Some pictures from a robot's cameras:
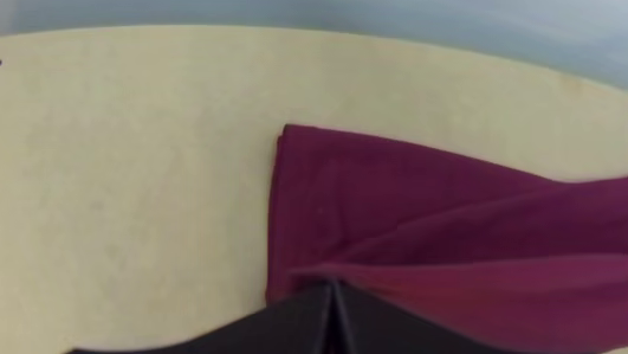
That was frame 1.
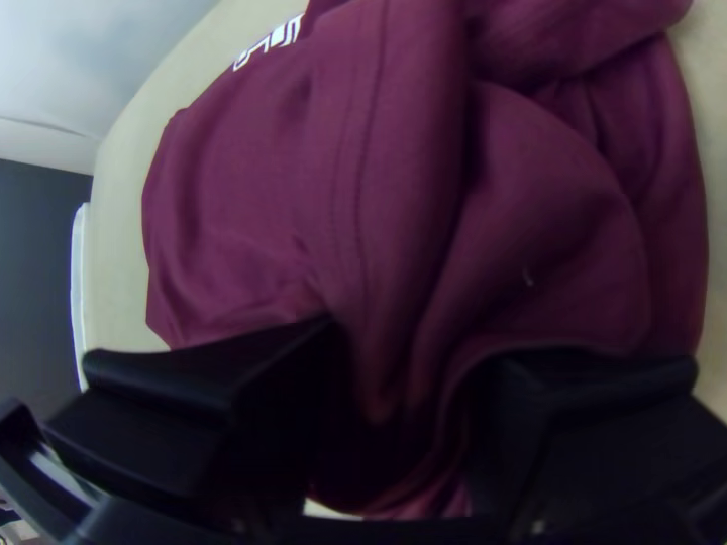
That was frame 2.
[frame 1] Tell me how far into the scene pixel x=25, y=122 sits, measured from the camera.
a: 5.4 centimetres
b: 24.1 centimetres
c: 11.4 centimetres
b
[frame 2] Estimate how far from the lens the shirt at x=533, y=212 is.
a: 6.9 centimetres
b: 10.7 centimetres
a
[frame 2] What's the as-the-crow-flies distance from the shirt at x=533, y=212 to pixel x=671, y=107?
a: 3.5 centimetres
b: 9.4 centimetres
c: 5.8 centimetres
c
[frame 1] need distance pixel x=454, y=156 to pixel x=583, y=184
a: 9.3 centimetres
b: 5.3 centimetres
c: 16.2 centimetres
c
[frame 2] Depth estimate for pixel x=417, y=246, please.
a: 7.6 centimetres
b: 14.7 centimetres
a
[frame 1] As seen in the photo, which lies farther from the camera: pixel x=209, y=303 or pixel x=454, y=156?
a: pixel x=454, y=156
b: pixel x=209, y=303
a
